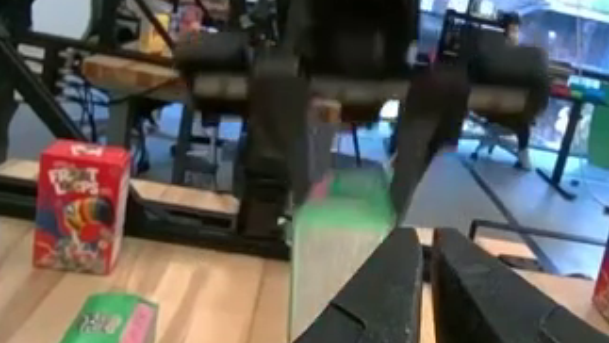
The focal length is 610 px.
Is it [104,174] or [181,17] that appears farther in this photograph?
[181,17]

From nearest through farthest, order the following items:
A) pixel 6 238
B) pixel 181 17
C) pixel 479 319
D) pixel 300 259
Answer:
pixel 479 319
pixel 300 259
pixel 6 238
pixel 181 17

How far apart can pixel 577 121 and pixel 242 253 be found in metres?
4.00

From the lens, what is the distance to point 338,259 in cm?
25.7

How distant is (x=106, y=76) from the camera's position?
1.80 metres

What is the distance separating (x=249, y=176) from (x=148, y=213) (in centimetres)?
13.1

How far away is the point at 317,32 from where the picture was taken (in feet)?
0.99

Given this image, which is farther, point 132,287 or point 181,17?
point 181,17

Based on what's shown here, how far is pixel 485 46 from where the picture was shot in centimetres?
28.7

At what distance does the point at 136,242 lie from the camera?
740mm

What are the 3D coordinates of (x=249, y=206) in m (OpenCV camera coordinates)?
(-0.061, 0.040, 0.738)

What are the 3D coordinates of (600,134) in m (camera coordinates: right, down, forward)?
(2.095, -0.259, 4.149)

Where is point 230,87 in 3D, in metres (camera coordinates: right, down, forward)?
(-0.036, -0.043, 0.323)

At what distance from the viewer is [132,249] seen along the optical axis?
717mm

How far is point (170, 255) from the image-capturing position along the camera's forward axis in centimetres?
72.2

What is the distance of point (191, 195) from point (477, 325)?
2.725 feet

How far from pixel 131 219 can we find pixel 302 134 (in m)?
0.50

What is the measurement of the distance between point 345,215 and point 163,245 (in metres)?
0.51

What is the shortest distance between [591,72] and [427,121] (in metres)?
4.58

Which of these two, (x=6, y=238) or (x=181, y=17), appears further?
(x=181, y=17)

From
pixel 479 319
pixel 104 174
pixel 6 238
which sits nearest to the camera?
pixel 479 319

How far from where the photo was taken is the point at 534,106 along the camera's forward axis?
0.974ft

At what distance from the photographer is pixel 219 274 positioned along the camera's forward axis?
69.4 cm
